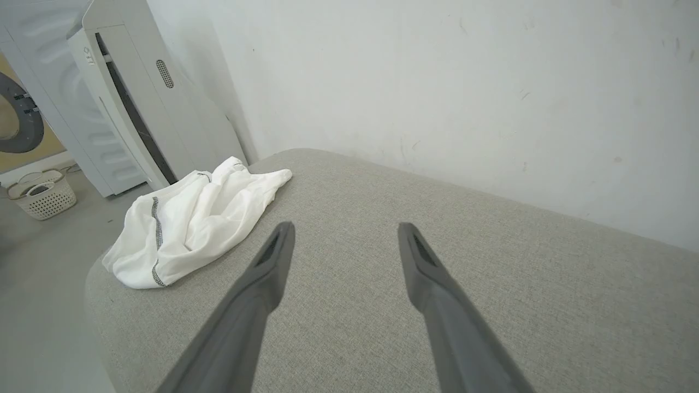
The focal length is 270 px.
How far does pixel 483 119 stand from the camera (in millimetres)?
505

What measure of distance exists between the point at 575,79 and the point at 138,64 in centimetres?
108.7

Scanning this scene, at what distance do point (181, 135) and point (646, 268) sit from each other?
118.5 cm

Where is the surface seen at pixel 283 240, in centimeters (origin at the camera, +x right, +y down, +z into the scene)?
(-2.5, 0.9, 10.3)

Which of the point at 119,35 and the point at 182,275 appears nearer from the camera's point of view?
the point at 182,275

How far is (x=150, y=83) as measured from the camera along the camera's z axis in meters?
0.834

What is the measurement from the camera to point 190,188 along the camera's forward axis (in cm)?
51.1

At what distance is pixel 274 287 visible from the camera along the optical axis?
0.089 m

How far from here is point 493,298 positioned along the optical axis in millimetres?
255

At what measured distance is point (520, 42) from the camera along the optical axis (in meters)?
0.409

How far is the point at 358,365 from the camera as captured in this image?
0.751ft

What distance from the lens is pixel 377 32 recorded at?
553 millimetres

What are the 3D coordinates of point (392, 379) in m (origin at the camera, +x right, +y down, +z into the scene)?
(0.034, 0.131, 0.216)

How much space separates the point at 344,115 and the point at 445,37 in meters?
0.318

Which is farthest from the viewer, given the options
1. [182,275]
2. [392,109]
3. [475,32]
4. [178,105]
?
[178,105]

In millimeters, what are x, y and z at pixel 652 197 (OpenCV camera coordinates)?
(462, -29, 392)

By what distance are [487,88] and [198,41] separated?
43.16 inches

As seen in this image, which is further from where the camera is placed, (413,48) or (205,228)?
(413,48)

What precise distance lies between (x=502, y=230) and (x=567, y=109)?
0.820 ft

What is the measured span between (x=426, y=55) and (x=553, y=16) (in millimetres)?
205

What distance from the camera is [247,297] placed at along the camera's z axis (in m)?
0.078

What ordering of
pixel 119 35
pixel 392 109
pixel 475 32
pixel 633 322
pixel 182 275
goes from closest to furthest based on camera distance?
pixel 633 322 → pixel 182 275 → pixel 475 32 → pixel 392 109 → pixel 119 35
